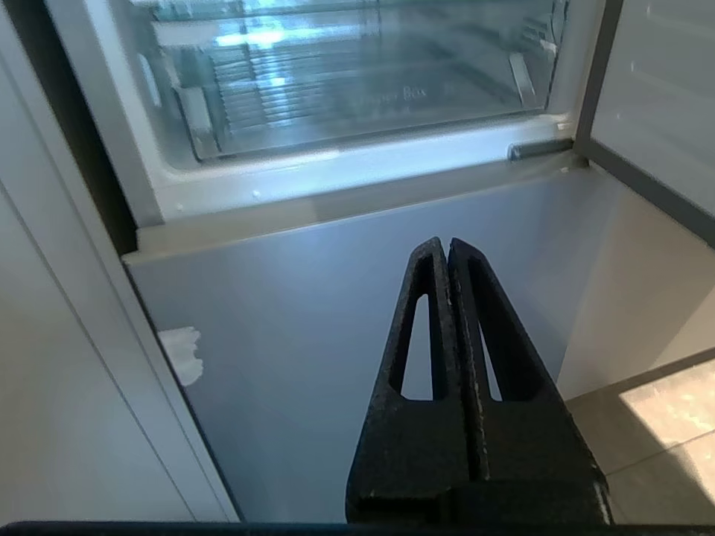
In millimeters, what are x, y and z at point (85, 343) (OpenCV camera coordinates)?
(-340, 95, 640)

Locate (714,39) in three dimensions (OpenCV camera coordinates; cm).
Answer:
(29.8, -19.1, 37.4)

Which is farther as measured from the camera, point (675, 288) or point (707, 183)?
point (675, 288)

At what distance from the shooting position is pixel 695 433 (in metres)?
1.066

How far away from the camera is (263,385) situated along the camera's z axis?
64.2 cm

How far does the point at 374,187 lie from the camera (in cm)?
57.4

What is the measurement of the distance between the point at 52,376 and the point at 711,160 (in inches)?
30.90

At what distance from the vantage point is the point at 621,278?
0.826 m

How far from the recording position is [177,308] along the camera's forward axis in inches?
21.20

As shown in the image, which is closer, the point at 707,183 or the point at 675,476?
the point at 707,183

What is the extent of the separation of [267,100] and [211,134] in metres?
0.067

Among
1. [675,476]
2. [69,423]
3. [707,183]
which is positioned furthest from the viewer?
[675,476]

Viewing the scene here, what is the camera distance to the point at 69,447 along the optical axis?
2.398 feet

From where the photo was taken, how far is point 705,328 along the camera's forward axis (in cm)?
105.2

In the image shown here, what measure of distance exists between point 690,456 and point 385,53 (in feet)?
3.650

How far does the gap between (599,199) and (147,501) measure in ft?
2.847

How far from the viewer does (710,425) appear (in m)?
1.076

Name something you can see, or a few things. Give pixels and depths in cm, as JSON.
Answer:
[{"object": "fridge drawer", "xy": [345, 89], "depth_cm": 52.4}]
